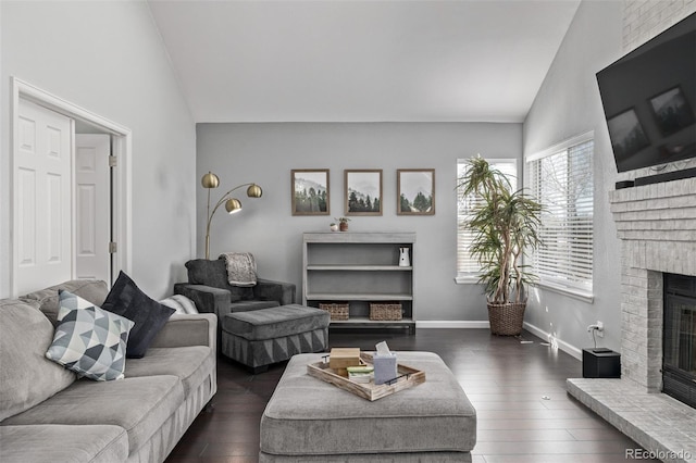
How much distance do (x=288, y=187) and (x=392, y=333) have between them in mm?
2115

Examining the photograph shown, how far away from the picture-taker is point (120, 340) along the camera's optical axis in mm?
2650

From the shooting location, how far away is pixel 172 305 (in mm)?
4043

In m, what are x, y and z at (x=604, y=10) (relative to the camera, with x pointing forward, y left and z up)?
(4.09, -2.09, 1.81)

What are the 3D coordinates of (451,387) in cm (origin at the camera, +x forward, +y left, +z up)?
(245, -51, -76)

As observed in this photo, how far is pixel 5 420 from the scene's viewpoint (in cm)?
202

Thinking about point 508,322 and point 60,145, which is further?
point 508,322

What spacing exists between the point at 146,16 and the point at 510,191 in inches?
170

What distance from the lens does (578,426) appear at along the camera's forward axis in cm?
300

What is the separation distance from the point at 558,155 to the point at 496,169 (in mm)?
1009

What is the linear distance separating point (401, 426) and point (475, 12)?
3.84m

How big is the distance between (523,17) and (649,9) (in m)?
1.36

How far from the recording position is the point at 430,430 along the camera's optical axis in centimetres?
219

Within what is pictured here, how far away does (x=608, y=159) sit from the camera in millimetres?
4027

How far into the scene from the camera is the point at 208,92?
18.1ft

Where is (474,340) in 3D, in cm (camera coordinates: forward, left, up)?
(529, -134, -115)

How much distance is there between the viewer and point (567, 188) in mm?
4926

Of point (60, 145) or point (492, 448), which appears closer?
point (492, 448)

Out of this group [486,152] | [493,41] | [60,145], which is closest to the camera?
[60,145]

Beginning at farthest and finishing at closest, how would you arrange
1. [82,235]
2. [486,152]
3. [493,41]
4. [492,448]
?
1. [486,152]
2. [493,41]
3. [82,235]
4. [492,448]

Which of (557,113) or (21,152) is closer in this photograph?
(21,152)

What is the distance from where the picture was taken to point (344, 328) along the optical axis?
19.1 feet

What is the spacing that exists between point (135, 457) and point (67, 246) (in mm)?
1791
